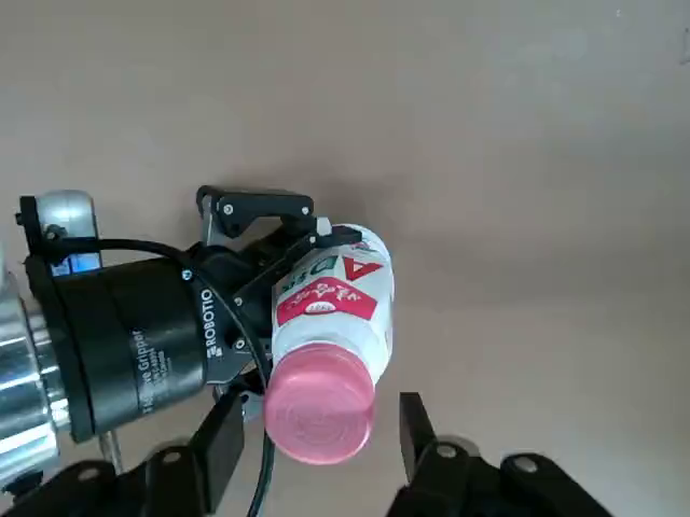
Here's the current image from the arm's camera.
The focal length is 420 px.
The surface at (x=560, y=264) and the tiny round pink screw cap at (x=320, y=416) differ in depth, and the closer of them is the tiny round pink screw cap at (x=320, y=416).
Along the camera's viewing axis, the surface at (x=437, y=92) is 299 mm out.
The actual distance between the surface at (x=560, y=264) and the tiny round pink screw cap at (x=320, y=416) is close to 259 mm.
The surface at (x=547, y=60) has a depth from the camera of 290 mm.
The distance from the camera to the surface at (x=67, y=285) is 172 mm.
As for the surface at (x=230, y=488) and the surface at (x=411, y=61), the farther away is the surface at (x=230, y=488).
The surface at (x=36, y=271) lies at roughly 181 mm from the camera.
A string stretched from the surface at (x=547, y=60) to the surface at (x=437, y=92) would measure 78 mm.
